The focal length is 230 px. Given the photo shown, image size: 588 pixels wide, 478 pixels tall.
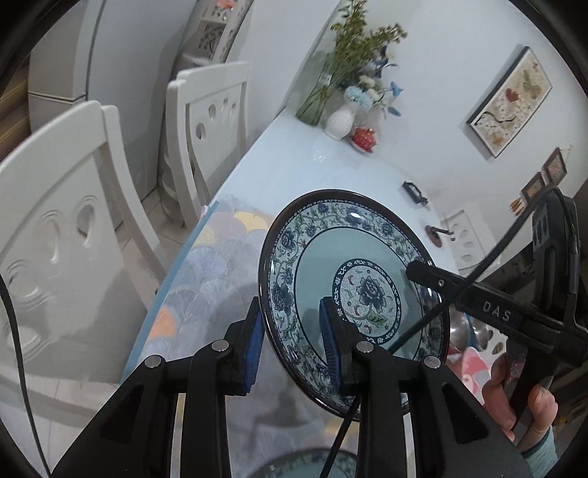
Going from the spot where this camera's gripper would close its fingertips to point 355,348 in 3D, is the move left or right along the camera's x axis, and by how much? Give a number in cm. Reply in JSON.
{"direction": "right", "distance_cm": 2.3}

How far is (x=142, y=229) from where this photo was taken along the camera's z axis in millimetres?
308

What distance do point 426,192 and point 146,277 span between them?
1447mm

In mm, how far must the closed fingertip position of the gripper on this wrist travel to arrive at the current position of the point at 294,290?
9

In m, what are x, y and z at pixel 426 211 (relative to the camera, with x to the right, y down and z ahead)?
(0.554, -0.142, 0.805)

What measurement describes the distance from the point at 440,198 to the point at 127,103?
1.486 m

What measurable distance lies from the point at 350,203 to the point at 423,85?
882 mm

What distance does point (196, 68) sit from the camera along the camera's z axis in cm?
28.1

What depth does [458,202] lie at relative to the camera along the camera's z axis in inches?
37.93

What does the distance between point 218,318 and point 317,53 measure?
34.14 inches

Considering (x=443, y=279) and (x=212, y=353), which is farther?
(x=443, y=279)

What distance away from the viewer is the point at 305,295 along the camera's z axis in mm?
135

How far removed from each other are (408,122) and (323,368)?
986 mm

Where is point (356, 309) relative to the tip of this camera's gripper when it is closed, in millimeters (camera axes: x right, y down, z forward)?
(46, 10, 19)

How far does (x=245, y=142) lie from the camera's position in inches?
25.87

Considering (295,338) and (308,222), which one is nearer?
(295,338)

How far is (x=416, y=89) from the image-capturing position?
637 mm

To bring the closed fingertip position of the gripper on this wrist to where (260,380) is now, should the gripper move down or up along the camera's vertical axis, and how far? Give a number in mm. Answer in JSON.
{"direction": "down", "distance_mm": 114}

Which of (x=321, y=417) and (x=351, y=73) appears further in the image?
(x=351, y=73)

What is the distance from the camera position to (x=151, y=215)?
3.610ft

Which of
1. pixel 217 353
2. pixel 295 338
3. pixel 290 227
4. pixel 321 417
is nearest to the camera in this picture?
pixel 217 353

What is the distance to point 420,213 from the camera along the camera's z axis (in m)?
0.748

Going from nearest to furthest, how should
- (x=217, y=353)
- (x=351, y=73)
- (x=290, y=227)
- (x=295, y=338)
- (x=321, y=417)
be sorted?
(x=217, y=353) < (x=295, y=338) < (x=290, y=227) < (x=321, y=417) < (x=351, y=73)

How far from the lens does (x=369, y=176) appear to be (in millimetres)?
705

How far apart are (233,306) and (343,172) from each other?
51.6cm

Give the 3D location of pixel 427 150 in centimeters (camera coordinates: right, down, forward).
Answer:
(61.6, -43.0, 82.1)

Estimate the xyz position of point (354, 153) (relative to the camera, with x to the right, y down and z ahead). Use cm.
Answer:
(23.9, -34.8, 78.1)
